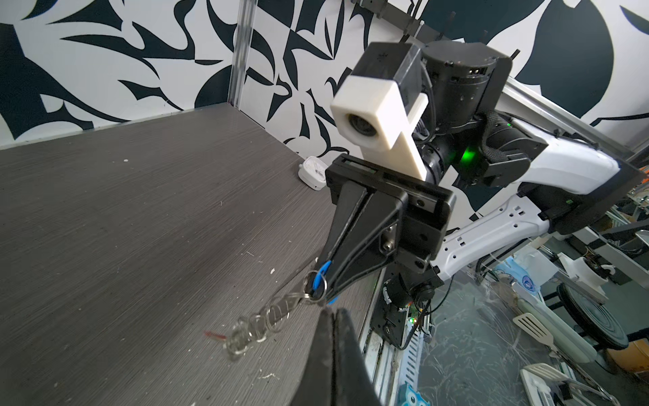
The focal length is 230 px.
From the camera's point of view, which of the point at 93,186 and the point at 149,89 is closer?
the point at 93,186

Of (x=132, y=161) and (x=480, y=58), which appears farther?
(x=132, y=161)

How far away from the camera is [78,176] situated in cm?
42.5

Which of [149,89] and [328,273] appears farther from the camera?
[149,89]

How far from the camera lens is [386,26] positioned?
58.6 cm

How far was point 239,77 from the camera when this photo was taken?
0.809 m

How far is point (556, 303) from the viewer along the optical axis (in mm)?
1269

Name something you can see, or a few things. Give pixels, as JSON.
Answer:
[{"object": "keyring", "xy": [277, 313]}]

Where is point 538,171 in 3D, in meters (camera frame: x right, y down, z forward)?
(0.244, -0.025, 0.269)

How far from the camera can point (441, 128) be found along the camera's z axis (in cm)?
19.6

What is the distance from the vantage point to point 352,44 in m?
0.634

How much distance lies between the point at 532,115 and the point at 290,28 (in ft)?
2.253

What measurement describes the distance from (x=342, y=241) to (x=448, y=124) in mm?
130

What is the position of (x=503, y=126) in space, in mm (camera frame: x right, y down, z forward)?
(169, -62, 224)

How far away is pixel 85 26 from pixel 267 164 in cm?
43.1

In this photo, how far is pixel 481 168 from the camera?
21.9 centimetres

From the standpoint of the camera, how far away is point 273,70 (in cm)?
76.4

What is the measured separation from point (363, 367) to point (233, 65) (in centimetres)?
92.7
